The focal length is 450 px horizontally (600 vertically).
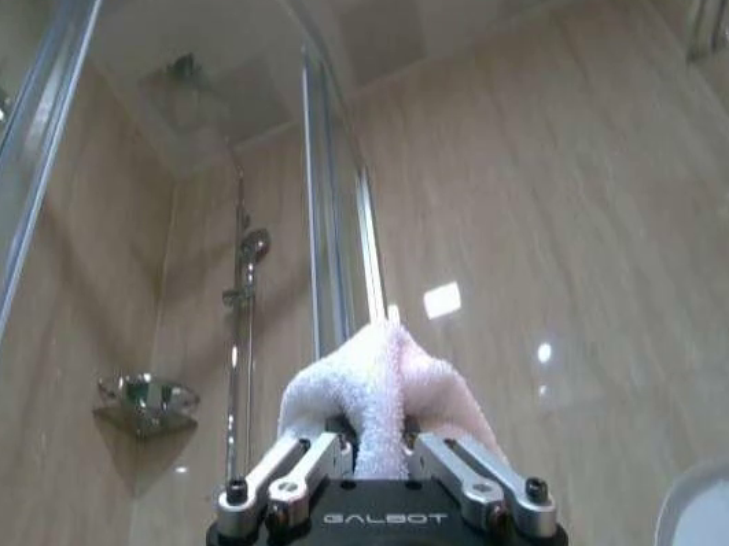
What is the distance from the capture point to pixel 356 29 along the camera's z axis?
5.555 ft

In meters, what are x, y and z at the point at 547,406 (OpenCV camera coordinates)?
(0.467, 0.257, 1.155)

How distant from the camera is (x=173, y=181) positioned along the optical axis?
195.1 centimetres

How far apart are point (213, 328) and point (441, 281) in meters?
0.801

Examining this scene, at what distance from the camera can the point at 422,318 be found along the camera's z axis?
1.360 metres

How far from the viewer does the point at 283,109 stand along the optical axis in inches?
72.23

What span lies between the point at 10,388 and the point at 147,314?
0.558 metres

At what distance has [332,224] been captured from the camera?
3.553 ft

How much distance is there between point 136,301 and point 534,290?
133.3cm

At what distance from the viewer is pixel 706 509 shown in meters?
0.782

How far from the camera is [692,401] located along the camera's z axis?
1070 mm

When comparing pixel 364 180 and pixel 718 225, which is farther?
pixel 364 180

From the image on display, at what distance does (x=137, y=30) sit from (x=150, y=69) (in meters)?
0.116

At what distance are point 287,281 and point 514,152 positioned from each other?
0.838 meters

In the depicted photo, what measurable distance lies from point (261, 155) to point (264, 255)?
1.345ft

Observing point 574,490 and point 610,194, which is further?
point 610,194

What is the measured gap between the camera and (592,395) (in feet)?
3.728

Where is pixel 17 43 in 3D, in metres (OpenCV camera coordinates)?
(-0.936, -0.464, 1.164)

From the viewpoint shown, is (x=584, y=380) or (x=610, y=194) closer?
(x=584, y=380)

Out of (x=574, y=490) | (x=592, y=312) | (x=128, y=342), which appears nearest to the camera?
(x=574, y=490)

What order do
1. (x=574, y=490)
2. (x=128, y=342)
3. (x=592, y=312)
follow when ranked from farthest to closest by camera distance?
(x=128, y=342) > (x=592, y=312) > (x=574, y=490)

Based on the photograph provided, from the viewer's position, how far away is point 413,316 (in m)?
1.369

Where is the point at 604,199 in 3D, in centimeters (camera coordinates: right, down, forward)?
(71.3, -16.4, 135.4)
